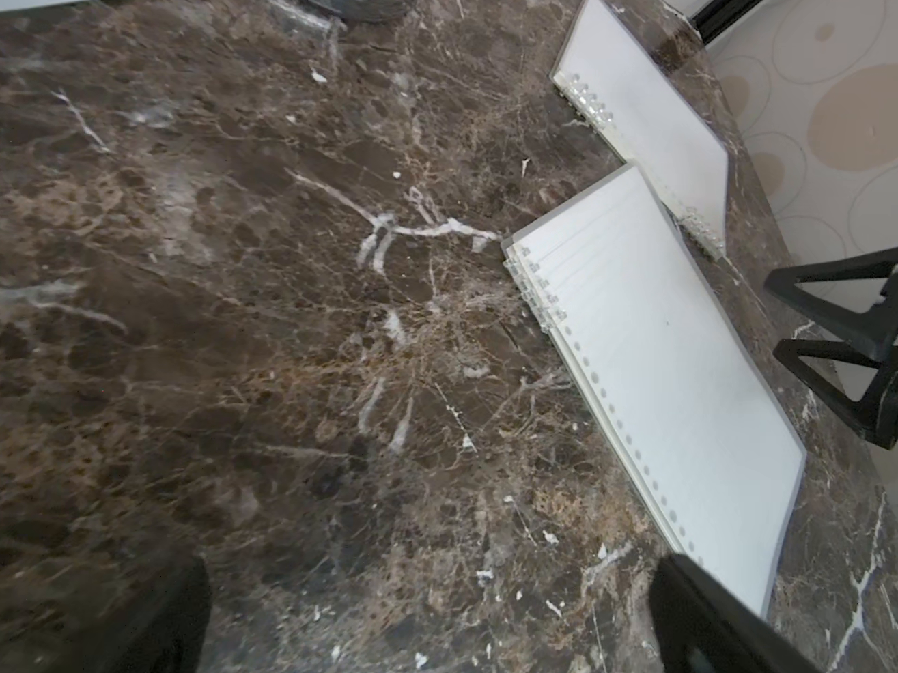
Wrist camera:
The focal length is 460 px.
Q: Is the lined notebook at (698, 431) less than 700 mm from the gripper's fingertips? Yes or no?
A: yes
